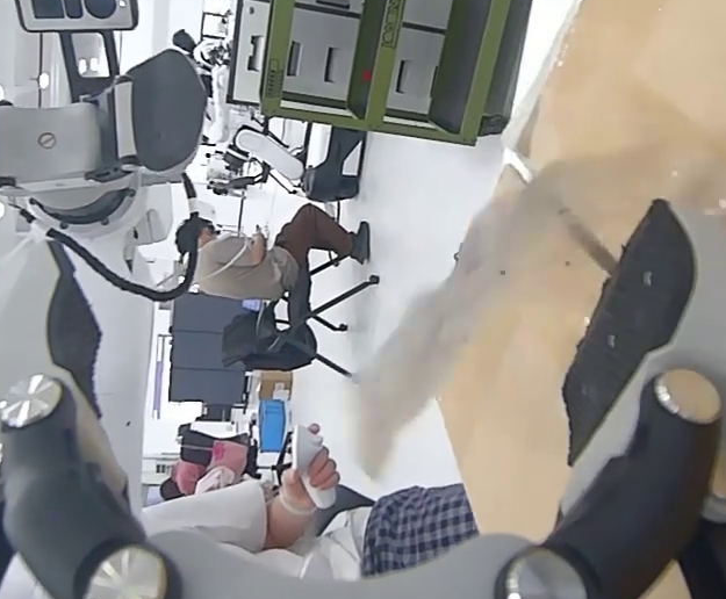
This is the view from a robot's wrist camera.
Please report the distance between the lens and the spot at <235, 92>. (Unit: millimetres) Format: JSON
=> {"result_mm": 1713}
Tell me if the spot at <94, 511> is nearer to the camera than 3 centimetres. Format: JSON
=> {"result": false}
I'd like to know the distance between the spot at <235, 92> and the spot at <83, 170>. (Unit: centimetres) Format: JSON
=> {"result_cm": 157.6}
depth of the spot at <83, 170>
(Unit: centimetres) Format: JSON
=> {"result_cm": 28.0}
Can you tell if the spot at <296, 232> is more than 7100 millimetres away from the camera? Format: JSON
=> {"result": false}
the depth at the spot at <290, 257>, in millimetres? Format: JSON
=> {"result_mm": 2893}
